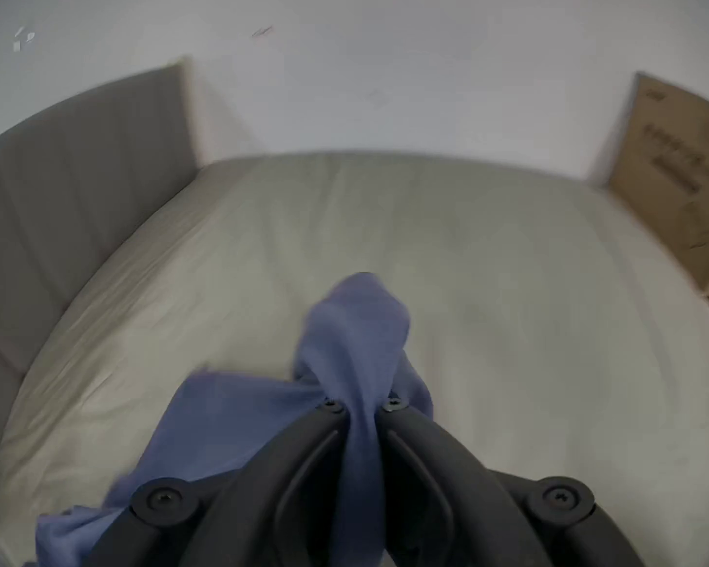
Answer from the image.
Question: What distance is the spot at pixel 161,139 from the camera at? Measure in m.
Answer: approximately 0.566m

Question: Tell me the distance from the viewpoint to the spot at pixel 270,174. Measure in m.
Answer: approximately 0.690m

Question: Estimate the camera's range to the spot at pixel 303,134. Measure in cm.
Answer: approximately 76.7cm

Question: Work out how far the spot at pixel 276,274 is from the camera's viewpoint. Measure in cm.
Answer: approximately 39.8cm

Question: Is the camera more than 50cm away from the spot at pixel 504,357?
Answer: no

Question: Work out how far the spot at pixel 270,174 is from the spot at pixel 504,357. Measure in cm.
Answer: approximately 68.6cm

